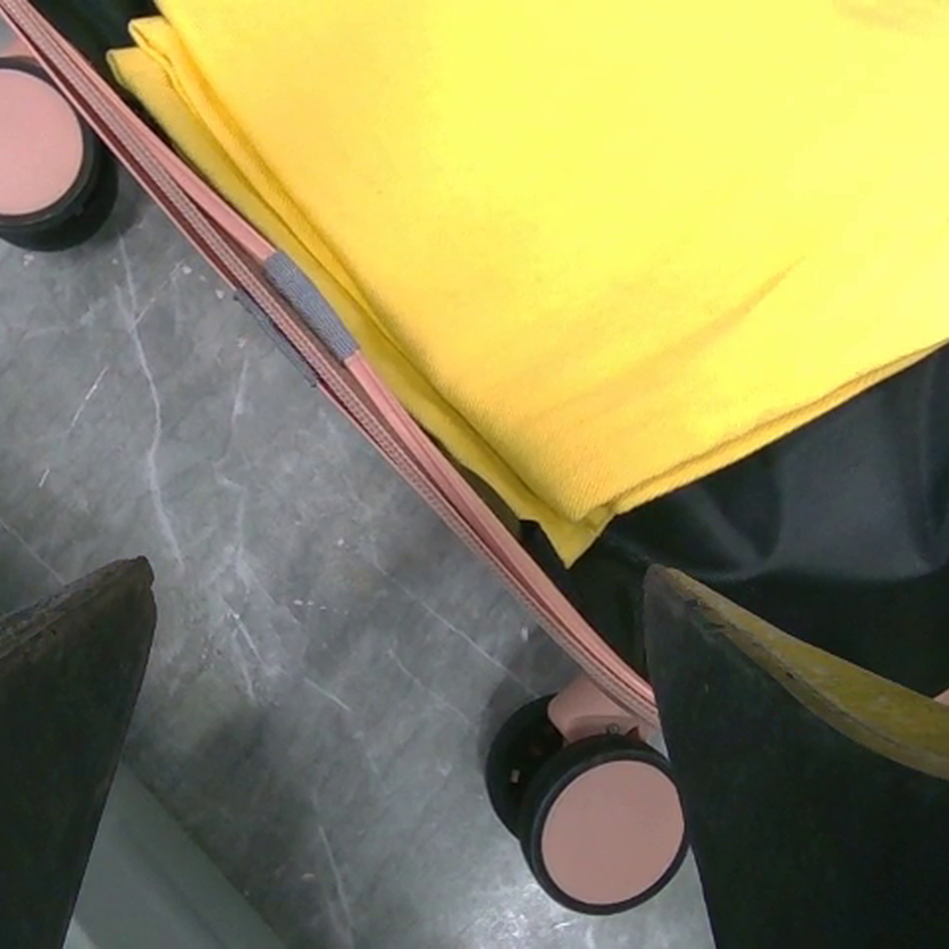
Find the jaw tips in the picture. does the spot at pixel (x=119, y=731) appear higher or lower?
lower
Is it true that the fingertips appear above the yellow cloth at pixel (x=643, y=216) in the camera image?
no
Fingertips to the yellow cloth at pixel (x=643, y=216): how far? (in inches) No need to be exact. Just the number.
7
